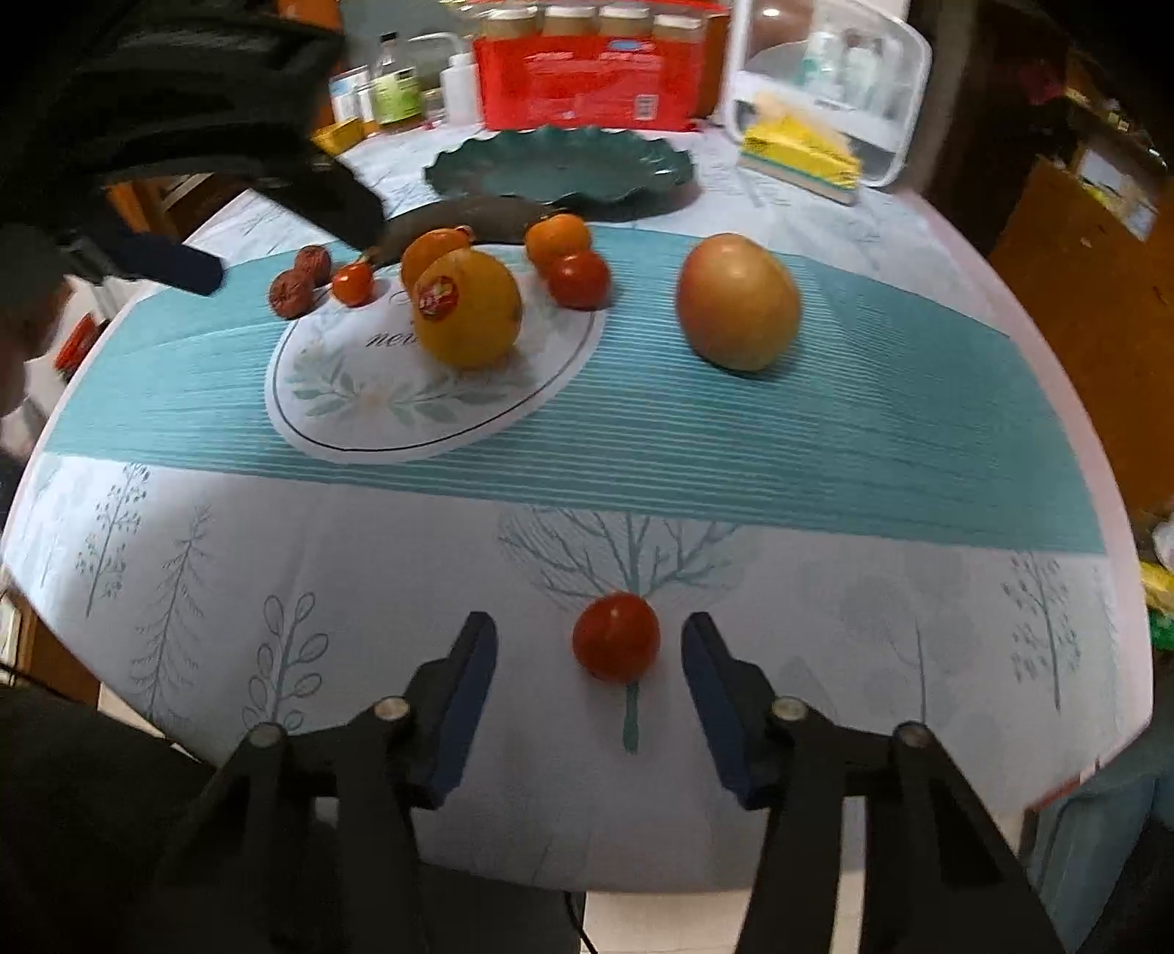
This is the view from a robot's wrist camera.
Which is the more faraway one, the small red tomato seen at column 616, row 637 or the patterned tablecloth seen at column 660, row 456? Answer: The patterned tablecloth.
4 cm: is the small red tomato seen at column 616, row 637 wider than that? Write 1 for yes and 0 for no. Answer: 0
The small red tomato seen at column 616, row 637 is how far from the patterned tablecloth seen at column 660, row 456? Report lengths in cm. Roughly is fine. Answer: 8 cm.
